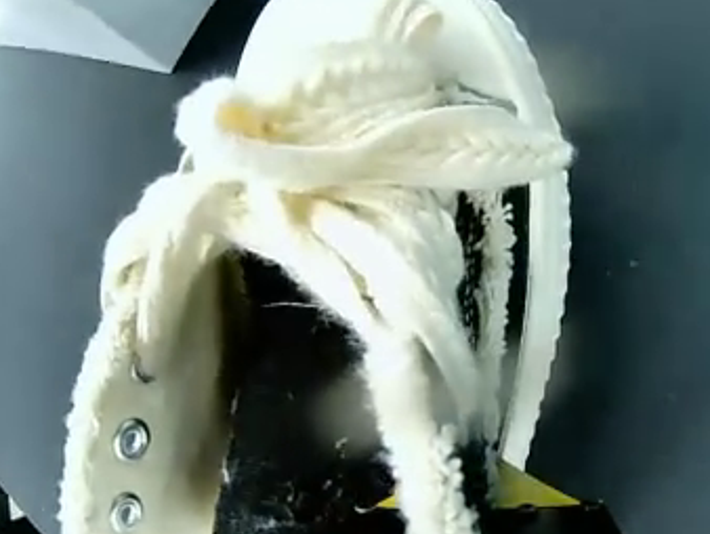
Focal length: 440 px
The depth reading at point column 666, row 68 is 17.1 cm.
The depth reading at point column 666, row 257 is 16.8 cm.
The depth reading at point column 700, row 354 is 16.0 cm.
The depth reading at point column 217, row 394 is 10.1 cm.
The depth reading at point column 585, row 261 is 17.8 cm.
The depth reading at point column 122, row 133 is 24.7 cm.
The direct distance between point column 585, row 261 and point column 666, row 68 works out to 11.8 cm.
